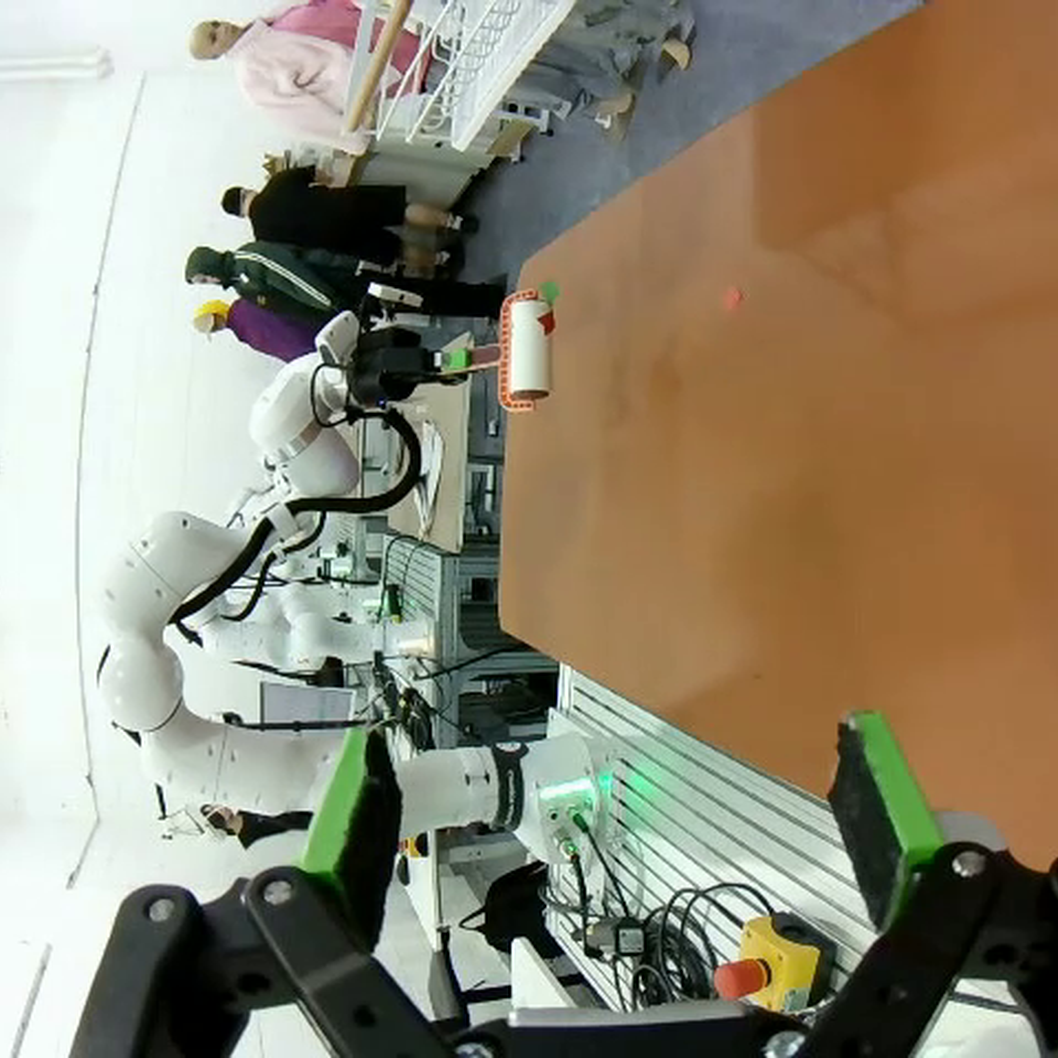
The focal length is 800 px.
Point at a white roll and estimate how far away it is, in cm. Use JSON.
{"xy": [530, 364], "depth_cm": 83.8}
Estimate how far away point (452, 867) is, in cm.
191.8
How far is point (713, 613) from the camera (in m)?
0.726
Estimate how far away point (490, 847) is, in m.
1.911
